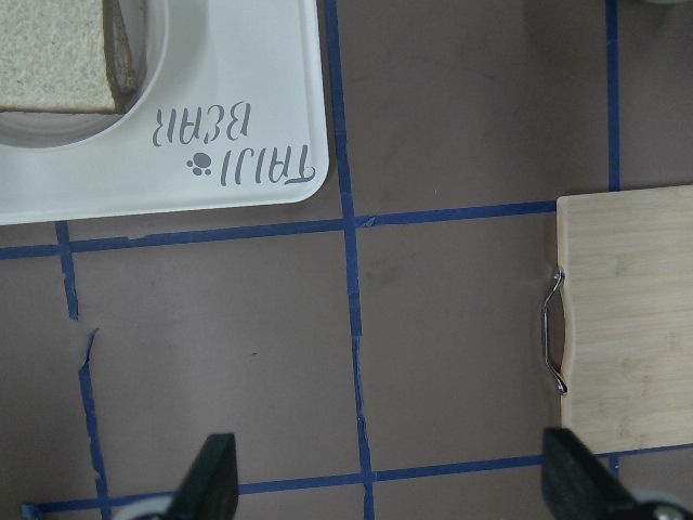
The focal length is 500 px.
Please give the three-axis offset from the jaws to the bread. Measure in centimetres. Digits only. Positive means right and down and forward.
[-22.3, -18.3, 23.4]

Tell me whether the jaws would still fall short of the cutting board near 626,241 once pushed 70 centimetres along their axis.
no

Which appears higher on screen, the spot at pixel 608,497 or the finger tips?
the finger tips

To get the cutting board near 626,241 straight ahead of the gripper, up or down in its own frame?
up

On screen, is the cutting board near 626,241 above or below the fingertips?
above

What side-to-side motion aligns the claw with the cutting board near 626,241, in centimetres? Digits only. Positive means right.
22.9

